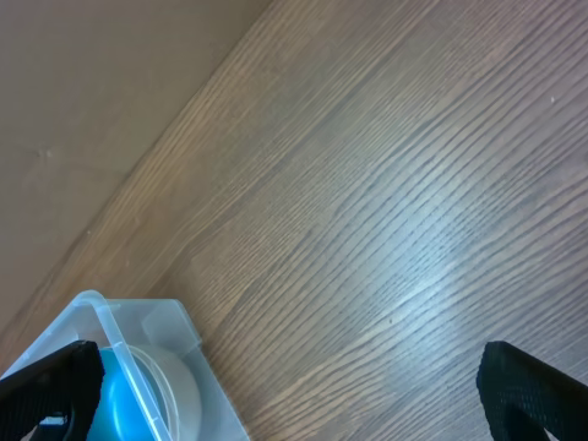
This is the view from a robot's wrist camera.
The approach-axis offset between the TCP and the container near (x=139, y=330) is 30.6cm.
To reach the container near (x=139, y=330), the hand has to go left.
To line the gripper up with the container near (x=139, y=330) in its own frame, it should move 17.7cm left and 24.9cm down.
